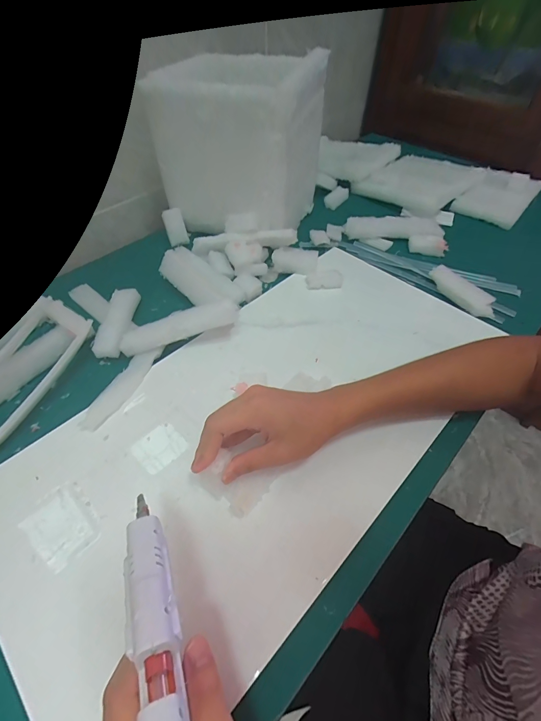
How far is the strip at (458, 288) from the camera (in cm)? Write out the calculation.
Opposite edges: (429, 272), (493, 312)
Physical size ≈ 11.2 cm
Apparent size = sqrt((493 - 429)^2 + (312 - 272)^2) = 75 px
Focal length ≈ 340 px
Depth = focal length * physical size / apparent size = 340 * 11.2 / 75 = 50.8 cm
